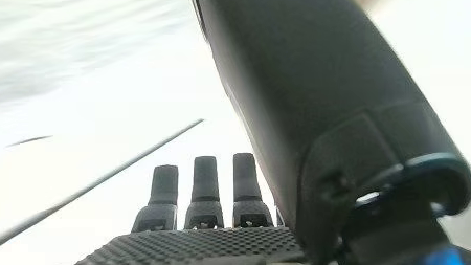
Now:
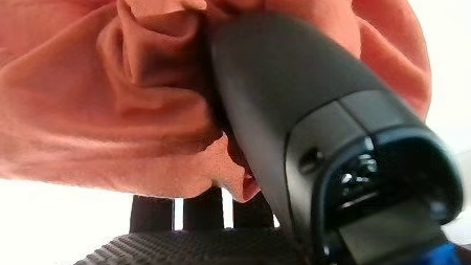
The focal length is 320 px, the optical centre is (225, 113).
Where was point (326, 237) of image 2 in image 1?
on the gripper
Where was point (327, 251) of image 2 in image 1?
on the gripper
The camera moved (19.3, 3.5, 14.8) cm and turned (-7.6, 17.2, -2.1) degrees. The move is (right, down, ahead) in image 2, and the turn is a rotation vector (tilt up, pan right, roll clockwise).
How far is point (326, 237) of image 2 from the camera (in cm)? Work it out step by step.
Same point in image 1: it moves with the camera, so can't triangulate
Estimated depth ≈ 5.3 cm
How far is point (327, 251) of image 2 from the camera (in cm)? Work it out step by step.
Same point in image 1: it moves with the camera, so can't triangulate
Estimated depth ≈ 5.3 cm
